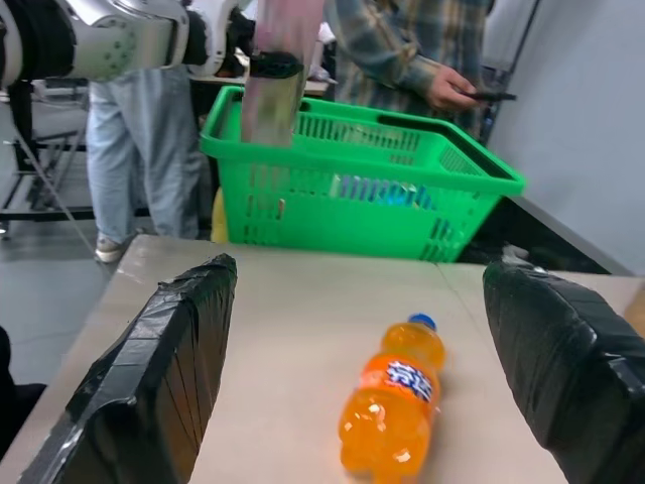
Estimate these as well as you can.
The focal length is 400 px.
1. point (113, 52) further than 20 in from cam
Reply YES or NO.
NO
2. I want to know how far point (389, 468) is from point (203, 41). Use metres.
0.383 m or so.
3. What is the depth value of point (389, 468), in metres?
0.241 m.
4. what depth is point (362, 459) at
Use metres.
It's roughly 0.248 m from the lens.
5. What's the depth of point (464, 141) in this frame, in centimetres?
Roughly 63.9 cm from the viewpoint.
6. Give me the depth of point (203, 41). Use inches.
Point (203, 41) sits about 14.7 in away.
